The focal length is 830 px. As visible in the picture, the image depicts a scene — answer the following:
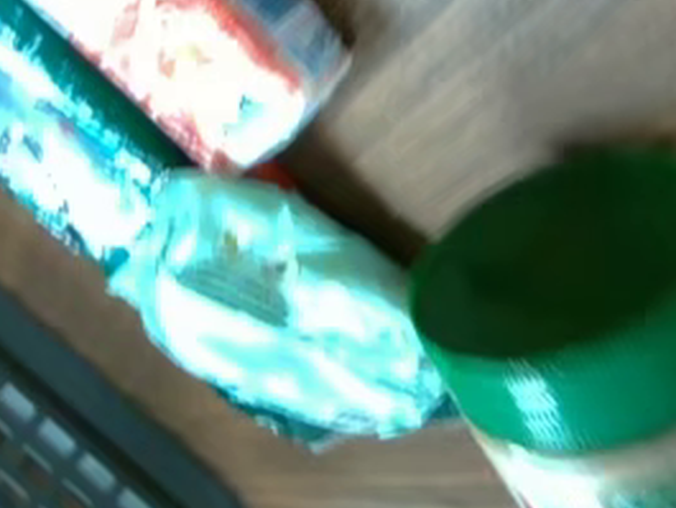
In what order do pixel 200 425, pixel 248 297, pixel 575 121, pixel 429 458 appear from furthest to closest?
1. pixel 200 425
2. pixel 429 458
3. pixel 248 297
4. pixel 575 121

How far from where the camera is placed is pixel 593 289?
152 mm

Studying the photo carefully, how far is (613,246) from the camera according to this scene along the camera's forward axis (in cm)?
15.8

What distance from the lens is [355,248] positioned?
240mm

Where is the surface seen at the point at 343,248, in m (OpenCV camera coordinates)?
(0.001, -0.002, 0.239)

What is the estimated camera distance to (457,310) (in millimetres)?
166

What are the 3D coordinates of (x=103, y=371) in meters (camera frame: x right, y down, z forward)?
(-0.164, 0.081, 0.577)

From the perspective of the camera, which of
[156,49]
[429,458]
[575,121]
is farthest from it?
[429,458]

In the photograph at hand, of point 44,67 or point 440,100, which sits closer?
point 440,100

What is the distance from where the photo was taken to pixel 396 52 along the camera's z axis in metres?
0.201

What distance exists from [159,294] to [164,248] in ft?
0.056

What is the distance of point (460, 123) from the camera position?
0.676ft

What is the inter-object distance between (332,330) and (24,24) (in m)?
0.143

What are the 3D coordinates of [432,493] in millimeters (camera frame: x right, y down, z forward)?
(42, 109, 384)

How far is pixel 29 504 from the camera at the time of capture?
534 mm

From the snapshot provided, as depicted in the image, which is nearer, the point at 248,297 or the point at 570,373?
the point at 570,373

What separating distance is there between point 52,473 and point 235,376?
34.6 centimetres

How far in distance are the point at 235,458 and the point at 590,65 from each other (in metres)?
0.417

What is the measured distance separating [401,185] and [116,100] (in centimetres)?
10.4

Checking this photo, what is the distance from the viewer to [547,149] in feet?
0.642

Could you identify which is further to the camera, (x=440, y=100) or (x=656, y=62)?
(x=440, y=100)

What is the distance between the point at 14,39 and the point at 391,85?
0.140m

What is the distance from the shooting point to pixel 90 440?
0.570 meters
